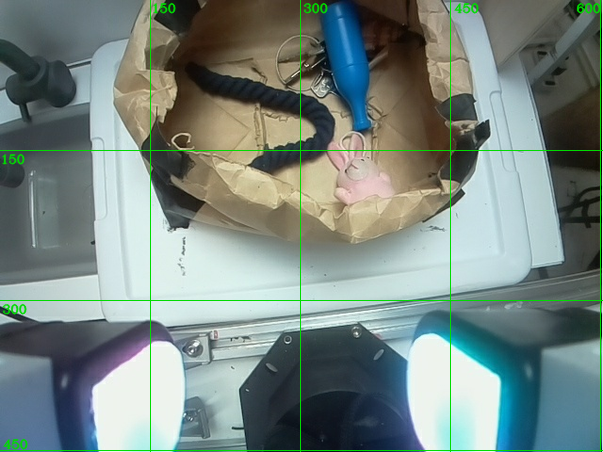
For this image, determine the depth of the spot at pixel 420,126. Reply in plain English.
Maybe 0.288 m.
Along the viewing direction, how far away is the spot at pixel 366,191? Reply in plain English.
Maybe 0.272 m.
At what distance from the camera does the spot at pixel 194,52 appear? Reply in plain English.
I'd estimate 0.309 m.
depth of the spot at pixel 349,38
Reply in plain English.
About 0.277 m.
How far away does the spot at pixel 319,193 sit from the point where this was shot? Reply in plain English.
Depth: 0.297 m.
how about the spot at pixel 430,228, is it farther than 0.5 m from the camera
no
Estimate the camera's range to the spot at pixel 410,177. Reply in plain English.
Depth: 0.285 m.
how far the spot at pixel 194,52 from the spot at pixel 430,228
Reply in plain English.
I'd say 0.298 m.
